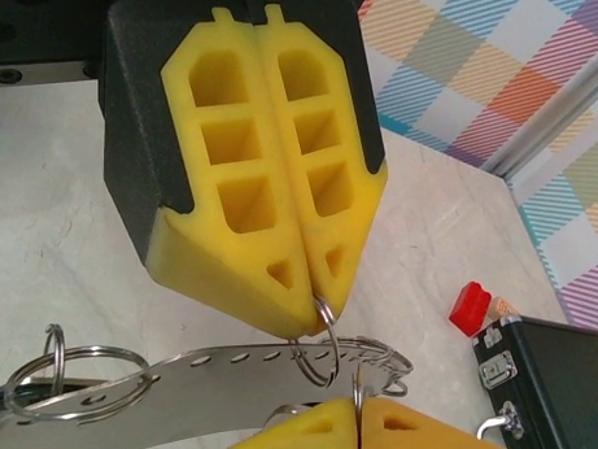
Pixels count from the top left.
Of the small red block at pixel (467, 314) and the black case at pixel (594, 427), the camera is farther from the small red block.
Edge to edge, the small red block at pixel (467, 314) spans 4 cm.
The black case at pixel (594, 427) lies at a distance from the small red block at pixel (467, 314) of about 16 cm.
